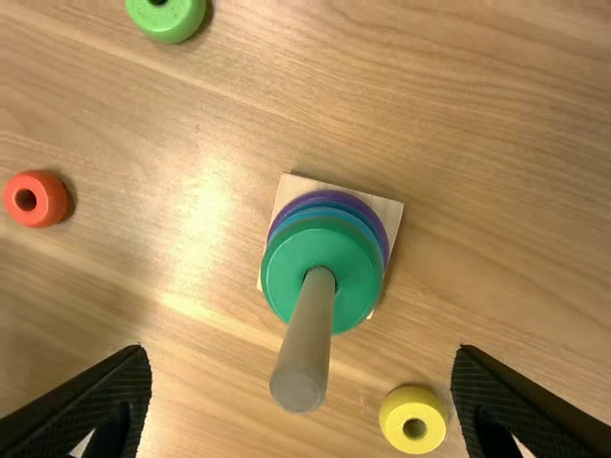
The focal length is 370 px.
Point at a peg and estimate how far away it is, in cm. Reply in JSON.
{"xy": [307, 354], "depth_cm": 9.4}
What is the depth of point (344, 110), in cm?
25.2
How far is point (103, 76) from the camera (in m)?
0.267
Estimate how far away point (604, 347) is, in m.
0.260
